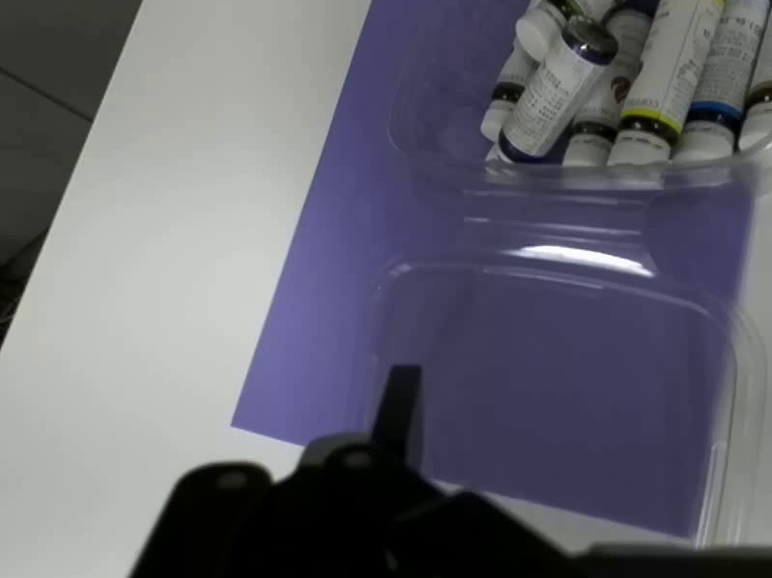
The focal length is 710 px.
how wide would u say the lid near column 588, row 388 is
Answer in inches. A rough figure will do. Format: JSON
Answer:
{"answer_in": 5}
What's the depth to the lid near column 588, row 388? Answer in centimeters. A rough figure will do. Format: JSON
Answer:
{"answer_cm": 29}
